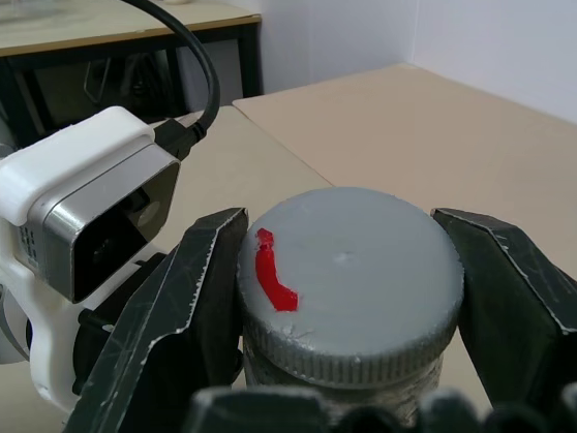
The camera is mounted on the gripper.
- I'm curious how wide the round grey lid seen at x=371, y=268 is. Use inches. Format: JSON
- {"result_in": 1.7}
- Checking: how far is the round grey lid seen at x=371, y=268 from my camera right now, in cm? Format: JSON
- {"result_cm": 7.9}
